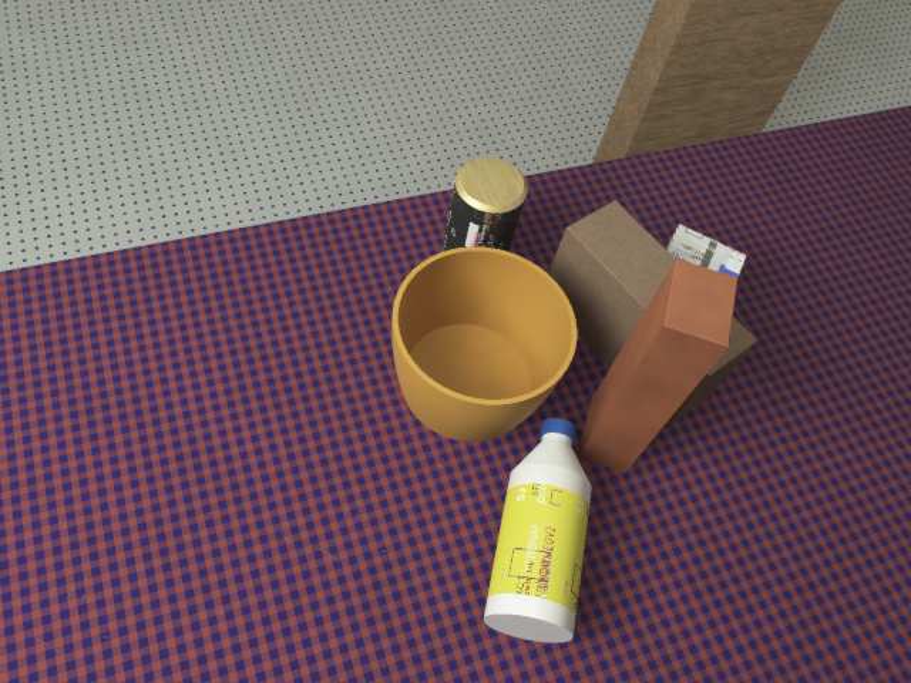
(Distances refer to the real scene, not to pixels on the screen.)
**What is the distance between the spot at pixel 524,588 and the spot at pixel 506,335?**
approximately 10.3 inches

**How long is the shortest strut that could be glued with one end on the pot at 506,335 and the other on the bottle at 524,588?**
approximately 0.5 inches

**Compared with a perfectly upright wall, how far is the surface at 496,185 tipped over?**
approximately 90 degrees

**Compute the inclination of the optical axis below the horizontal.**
approximately 58 degrees

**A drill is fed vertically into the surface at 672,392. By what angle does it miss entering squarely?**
approximately 90 degrees

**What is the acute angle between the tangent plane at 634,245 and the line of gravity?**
approximately 90 degrees

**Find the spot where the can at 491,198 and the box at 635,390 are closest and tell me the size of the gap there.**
approximately 6.1 inches

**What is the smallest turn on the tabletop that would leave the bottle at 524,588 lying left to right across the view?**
approximately 78 degrees

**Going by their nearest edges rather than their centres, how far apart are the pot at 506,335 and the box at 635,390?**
approximately 1.5 inches

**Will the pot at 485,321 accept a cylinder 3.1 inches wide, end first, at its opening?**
yes

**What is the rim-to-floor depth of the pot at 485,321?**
approximately 3.9 inches

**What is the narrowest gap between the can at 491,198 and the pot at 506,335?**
approximately 1.1 inches

